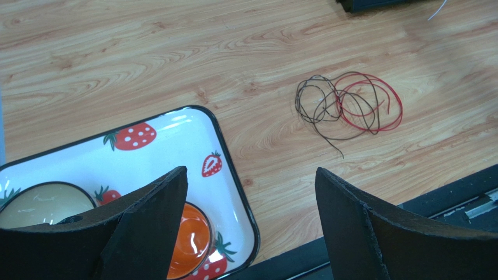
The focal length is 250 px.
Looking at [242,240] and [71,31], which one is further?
[71,31]

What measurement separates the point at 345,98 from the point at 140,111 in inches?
14.25

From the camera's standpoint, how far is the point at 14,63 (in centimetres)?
44.8

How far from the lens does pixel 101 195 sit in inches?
14.92

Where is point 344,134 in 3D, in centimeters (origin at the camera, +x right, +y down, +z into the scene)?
(15.8, -1.4, 43.4)

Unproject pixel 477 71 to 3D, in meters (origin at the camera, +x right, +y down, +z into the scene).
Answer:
(0.440, -0.138, 0.489)

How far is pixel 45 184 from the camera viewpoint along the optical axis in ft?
1.046

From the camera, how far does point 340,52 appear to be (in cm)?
48.9

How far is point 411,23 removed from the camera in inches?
20.52

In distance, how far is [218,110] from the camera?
43.7 cm

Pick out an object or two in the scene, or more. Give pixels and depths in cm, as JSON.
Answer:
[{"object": "cream bowl", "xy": [40, 205], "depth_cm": 31.5}, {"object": "orange bowl", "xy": [190, 245], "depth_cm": 28.8}]

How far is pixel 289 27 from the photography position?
1.652ft

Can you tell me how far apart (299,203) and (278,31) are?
0.333m

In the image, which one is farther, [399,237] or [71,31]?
[71,31]

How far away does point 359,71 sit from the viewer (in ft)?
1.565

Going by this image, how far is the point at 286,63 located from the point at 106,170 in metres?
0.359

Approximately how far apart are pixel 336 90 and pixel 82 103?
44.7 centimetres

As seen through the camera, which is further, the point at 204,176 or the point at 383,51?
the point at 383,51
